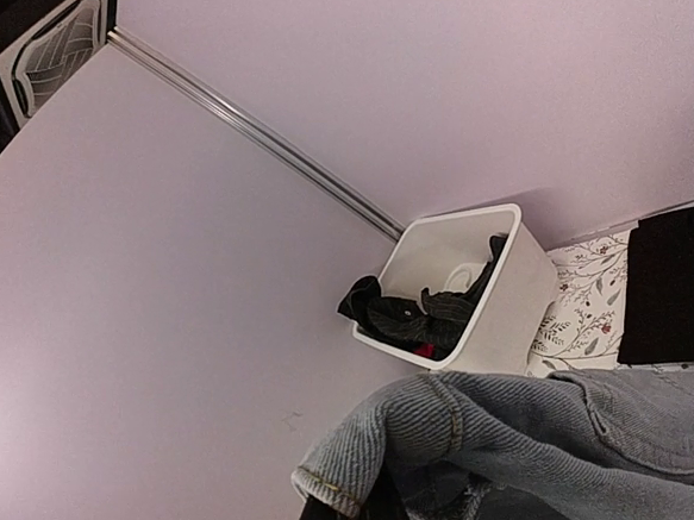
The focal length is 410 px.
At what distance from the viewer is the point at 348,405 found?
2.516 feet

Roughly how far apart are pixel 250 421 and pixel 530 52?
72.0cm

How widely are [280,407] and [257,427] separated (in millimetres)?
57

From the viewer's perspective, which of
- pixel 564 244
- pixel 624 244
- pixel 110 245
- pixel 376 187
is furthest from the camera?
pixel 376 187

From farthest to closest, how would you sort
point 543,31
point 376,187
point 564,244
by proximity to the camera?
point 376,187, point 564,244, point 543,31

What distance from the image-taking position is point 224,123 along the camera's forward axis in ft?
2.496

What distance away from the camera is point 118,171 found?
639mm

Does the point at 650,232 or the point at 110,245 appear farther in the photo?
the point at 110,245

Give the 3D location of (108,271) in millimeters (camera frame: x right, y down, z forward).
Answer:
(-400, 21, 603)

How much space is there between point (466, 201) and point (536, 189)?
5.56 inches

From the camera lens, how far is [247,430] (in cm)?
66.6

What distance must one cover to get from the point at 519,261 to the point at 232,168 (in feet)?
1.782

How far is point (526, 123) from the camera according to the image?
0.515 metres

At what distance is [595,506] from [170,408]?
653mm

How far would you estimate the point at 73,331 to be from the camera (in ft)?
1.817

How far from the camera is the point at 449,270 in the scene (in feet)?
2.767

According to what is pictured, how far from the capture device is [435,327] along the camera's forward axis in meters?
0.594

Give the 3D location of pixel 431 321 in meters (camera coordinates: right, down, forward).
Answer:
(0.129, 0.095, 0.608)

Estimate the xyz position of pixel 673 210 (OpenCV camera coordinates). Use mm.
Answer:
(512, -76, 491)

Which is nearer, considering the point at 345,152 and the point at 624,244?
the point at 624,244

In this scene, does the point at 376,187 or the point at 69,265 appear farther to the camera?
the point at 376,187

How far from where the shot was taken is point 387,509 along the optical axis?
0.213 feet

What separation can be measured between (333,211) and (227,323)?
321 mm
